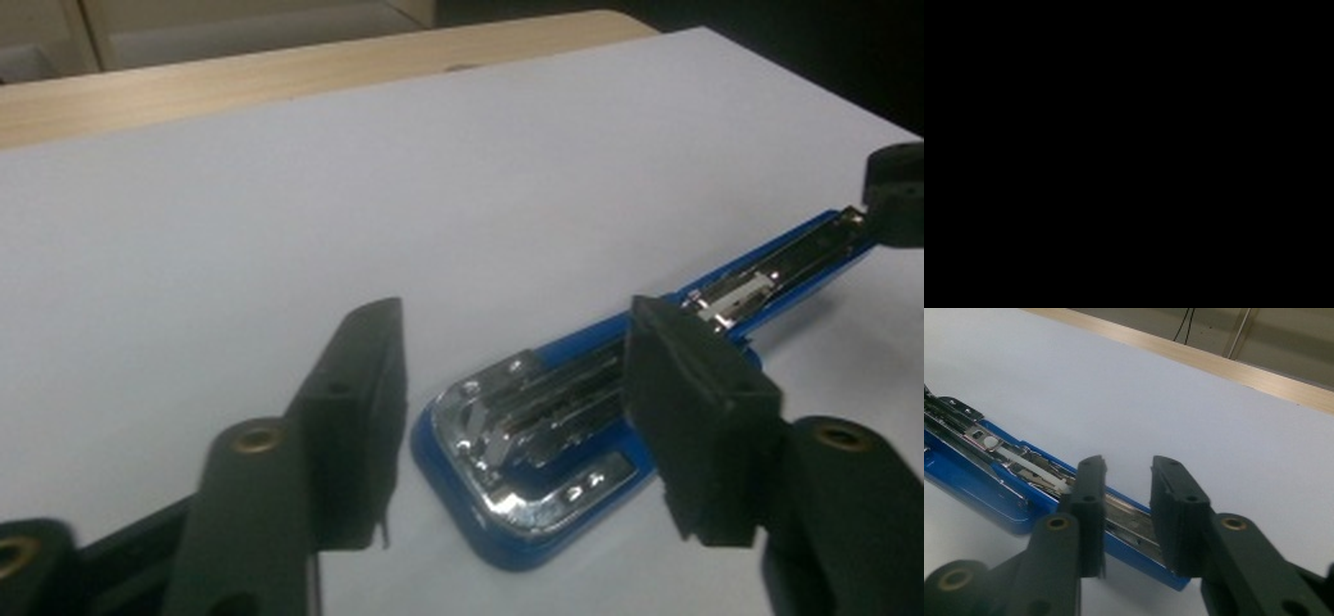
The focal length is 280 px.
- Looking at this photo, is the spot at (1073, 577) or the stapler seen at (952, 444) farther from where the picture was taken?
- The stapler seen at (952, 444).
- Measure the stapler seen at (952, 444) to the spot at (1073, 577), straight line. No need to be exact.
- 148 millimetres.
- Tell me how far into the scene the spot at (1321, 528) sits, measured from the camera. No need to be exact.
- 189 millimetres.
- Checking: how far is the spot at (1284, 346) from my camera right now? No need to be exact.
- 1250 millimetres.
- nearer the camera? the spot at (1294, 490) or the spot at (973, 351)
- The spot at (1294, 490).
- Looking at this photo, what's the depth of the spot at (969, 327)? No need to be exact.
- 321 millimetres.
- Camera-to-spot at (1091, 383) range? No need to be exact.
- 270 millimetres.
